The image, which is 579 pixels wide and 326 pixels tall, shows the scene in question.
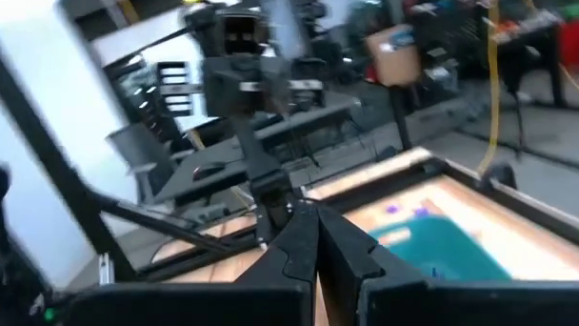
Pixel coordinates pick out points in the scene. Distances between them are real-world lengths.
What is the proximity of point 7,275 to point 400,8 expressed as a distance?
363.0 centimetres

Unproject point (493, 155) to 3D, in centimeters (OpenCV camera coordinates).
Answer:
(155.1, -5.4, 231.1)

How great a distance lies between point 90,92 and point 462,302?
12.397ft

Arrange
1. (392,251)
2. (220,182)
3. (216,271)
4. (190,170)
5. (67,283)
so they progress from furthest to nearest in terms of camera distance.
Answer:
(67,283) → (190,170) → (220,182) → (216,271) → (392,251)

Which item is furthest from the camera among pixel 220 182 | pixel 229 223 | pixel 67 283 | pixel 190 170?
pixel 67 283

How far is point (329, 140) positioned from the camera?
3.703m

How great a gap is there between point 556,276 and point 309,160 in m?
3.238

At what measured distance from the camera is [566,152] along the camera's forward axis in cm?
201.4

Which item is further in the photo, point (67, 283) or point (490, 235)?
point (67, 283)

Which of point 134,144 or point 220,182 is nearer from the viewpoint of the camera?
point 220,182

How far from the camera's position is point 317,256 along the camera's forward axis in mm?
76

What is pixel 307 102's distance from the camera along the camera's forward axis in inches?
14.70

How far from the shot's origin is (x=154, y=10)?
10.021ft

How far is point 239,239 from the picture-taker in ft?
2.232

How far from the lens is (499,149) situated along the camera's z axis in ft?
7.836

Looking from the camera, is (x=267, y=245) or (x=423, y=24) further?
(x=423, y=24)

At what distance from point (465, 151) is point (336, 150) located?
142.4cm

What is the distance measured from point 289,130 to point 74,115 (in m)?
2.783

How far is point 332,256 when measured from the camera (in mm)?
78

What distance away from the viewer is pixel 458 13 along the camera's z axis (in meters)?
1.984

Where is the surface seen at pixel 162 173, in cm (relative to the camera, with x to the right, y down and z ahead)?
(-115.9, 9.1, 278.9)

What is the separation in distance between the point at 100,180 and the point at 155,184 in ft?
2.449

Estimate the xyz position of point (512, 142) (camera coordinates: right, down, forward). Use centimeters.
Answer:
(174.7, -16.0, 237.8)
